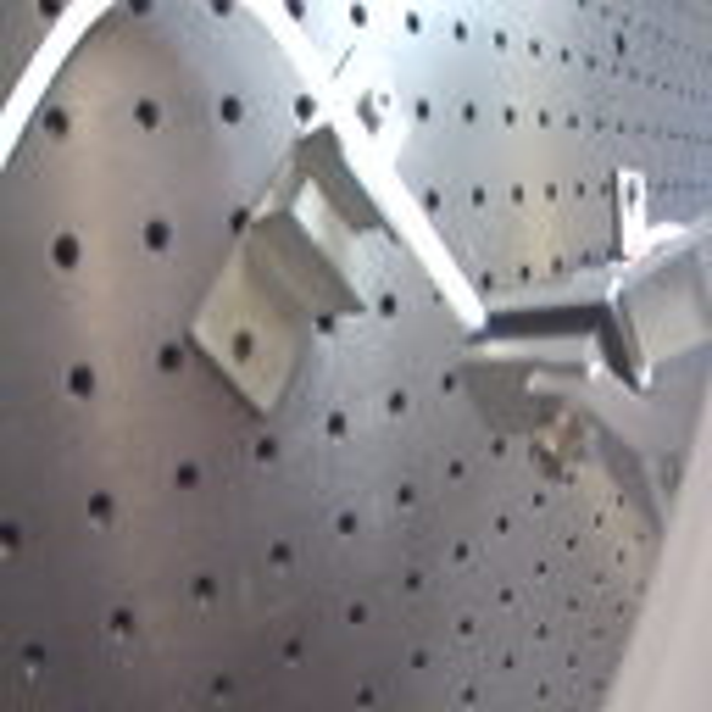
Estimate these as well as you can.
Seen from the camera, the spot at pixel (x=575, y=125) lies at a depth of 25.7 centimetres.
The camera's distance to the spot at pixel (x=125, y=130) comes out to 13.5 centimetres.
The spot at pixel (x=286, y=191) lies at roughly 16.0 centimetres from the camera.
